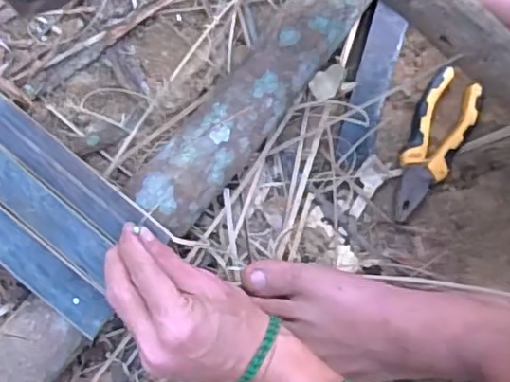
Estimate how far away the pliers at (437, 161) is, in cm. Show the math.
Edge pixels: (473, 82), (397, 223)
Physical span parallel to the image plane ≈ 14.3 cm
Apparent span = √((473 - 397)² + (223 - 82)²) = 160 px
Focal length ≈ 610 px
Distance = focal length × physical span / apparent span = 610 × 14.3 / 160 = 54.5 cm
